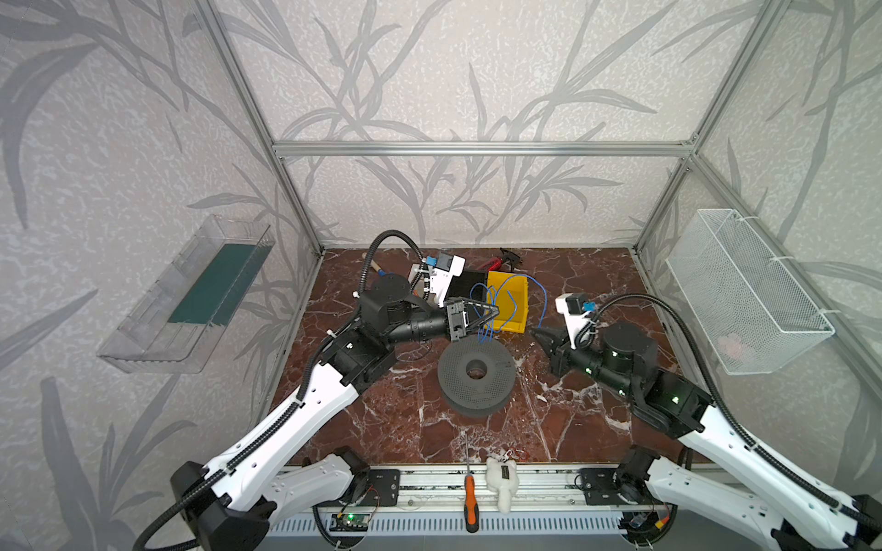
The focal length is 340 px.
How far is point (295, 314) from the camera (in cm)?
111.2
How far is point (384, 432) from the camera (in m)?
0.832
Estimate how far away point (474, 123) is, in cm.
93.6
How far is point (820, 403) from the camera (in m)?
0.650
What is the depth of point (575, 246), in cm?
125.1
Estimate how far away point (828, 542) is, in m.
0.401
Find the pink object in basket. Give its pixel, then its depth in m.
(728, 344), 0.749 m
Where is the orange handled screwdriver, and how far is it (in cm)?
(471, 510), 69.7 cm
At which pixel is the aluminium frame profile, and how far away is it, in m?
(281, 149), 0.957 m
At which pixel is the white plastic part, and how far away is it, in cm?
(502, 476), 73.5 cm
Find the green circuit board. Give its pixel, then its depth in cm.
(349, 522), 72.1 cm
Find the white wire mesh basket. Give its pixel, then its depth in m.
(759, 312), 0.633 m
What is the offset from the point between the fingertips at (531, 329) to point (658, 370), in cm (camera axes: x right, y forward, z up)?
17.4, -13.9, -4.3
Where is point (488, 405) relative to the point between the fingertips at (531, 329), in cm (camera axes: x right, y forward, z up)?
-7.6, 13.3, -20.3
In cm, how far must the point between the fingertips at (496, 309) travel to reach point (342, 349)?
26.2
